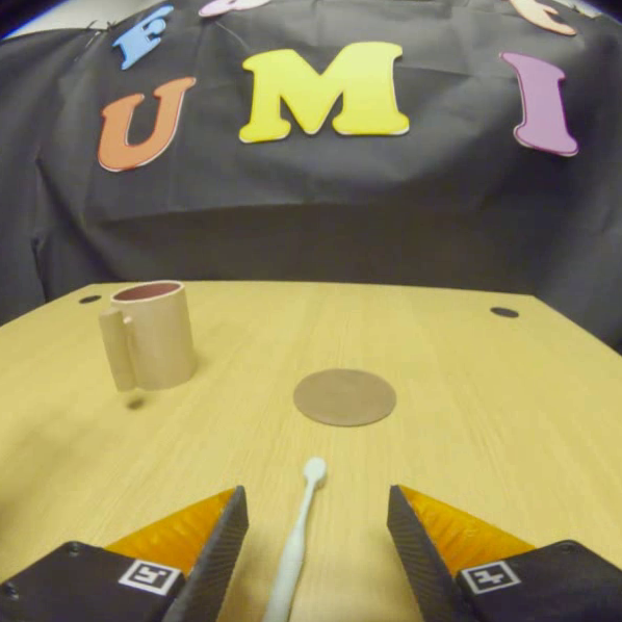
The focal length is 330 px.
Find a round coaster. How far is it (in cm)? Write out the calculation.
Pixel: (344, 396)
Edges: (293, 397), (395, 397)
Size in pixels = 395 - 293 = 102 px
Actual size: about 9.4 cm
Distance from the camera = focal length * actual size / size in pixels = 330 * 9.4 / 102 = 30.4 cm
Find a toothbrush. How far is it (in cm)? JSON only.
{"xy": [285, 576], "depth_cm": 13.2}
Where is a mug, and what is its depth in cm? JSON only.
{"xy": [150, 335], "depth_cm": 28.0}
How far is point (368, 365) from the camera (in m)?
0.362
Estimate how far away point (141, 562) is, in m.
0.068
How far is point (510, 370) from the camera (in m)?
0.346
